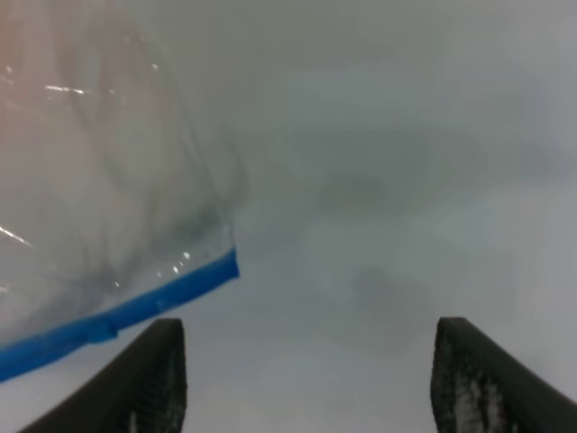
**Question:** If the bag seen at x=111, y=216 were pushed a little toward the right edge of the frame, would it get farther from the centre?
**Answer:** no

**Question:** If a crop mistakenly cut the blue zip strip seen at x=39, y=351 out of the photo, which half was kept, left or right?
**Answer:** right

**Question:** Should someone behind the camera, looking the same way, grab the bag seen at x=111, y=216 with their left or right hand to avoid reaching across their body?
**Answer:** left

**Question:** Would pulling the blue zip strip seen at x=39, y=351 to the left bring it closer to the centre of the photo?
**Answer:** no

